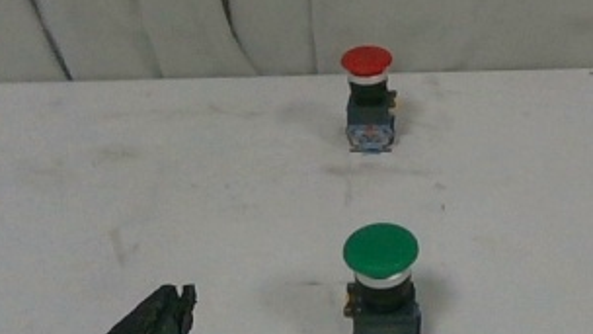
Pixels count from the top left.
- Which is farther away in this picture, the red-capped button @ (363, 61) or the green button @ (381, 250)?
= red-capped button
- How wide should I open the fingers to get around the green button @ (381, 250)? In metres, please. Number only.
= 0.037
